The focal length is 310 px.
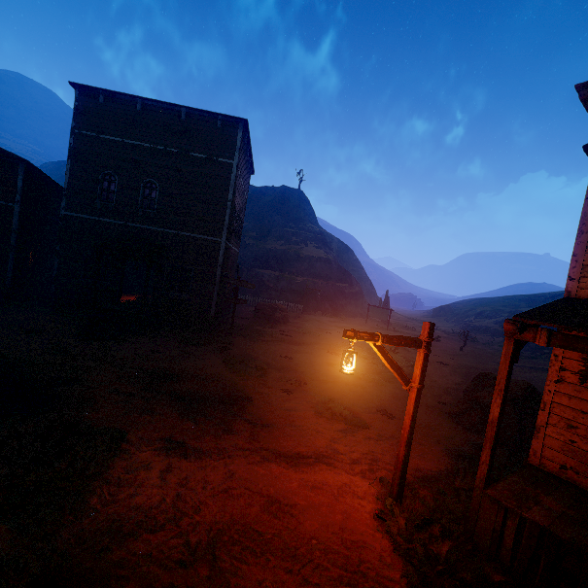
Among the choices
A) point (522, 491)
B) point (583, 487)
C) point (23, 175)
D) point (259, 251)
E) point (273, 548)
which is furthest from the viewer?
point (259, 251)

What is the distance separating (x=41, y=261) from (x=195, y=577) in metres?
21.5

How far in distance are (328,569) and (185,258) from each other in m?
14.4

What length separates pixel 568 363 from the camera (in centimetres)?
572

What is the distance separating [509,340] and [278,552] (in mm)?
4633

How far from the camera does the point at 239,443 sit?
22.3 ft

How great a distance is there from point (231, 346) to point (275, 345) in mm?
2534

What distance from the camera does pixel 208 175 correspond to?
1585 cm

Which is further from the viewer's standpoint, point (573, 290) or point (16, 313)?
point (16, 313)

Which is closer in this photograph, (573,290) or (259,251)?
(573,290)

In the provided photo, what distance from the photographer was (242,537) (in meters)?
4.42

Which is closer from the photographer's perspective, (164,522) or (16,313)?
(164,522)

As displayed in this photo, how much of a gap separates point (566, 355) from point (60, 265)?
1948 cm

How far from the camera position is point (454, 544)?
14.5 ft

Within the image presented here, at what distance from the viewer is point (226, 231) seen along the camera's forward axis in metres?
16.2

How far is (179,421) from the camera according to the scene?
24.0 ft

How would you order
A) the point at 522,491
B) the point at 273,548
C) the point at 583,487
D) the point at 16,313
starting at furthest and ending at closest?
the point at 16,313 > the point at 583,487 > the point at 522,491 > the point at 273,548

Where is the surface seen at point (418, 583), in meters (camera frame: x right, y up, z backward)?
(1.53, -3.56, -3.81)

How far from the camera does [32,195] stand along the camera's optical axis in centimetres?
1628

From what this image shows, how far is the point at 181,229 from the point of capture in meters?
15.9

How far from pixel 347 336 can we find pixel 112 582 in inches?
166

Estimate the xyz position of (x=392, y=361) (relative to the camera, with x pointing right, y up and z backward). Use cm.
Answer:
(172, -118, -546)

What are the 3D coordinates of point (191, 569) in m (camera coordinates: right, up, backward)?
(-1.27, -3.43, -3.85)
